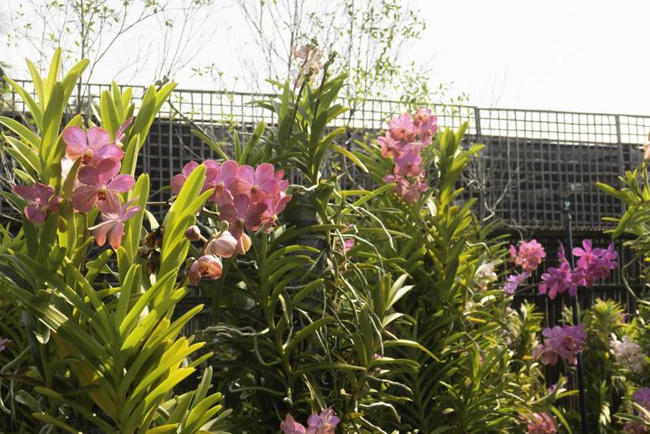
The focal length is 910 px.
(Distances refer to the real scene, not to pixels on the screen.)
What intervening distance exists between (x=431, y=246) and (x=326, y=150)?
726mm

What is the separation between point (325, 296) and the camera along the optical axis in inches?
81.1

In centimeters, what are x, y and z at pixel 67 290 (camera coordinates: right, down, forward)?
(-34, 10, 118)

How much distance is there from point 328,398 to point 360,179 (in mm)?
6287

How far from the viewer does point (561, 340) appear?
155 inches

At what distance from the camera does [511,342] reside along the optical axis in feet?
17.5

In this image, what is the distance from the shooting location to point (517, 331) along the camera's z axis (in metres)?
5.28

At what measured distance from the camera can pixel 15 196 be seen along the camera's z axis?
131 cm

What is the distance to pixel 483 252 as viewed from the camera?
322 cm

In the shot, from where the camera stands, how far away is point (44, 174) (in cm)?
121

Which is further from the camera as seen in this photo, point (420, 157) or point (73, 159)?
point (420, 157)

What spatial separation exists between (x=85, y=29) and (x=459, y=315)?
539 cm

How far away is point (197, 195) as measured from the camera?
1.31 m

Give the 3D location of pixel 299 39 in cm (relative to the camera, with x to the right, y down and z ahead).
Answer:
(-22, -152, 776)

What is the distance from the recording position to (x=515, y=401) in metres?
3.17

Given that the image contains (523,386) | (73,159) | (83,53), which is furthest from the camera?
(83,53)

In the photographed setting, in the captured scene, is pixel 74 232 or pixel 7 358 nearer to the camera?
pixel 74 232

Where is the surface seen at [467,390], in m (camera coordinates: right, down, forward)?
(0.45, 0.55, 2.90)

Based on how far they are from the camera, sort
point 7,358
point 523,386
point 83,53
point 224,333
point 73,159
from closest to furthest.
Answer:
point 73,159
point 224,333
point 7,358
point 523,386
point 83,53

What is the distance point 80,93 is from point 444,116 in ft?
12.6

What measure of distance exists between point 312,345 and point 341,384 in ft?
0.39

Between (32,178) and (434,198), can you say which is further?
(434,198)

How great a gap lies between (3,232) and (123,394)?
163 centimetres
